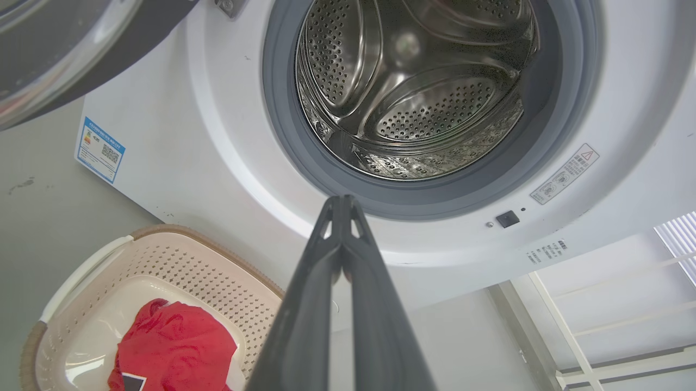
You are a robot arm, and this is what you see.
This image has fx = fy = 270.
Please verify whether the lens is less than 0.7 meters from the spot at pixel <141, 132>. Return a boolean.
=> True
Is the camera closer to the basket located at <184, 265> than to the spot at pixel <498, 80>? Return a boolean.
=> True
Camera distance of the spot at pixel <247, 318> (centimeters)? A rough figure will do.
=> Approximately 48 centimeters.
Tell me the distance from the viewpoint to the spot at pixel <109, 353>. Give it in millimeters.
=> Somewhere near 360 millimeters.
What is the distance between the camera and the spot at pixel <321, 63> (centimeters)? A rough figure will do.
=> Roughly 65 centimeters from the viewpoint.
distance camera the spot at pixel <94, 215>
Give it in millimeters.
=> Looks like 436 millimeters.
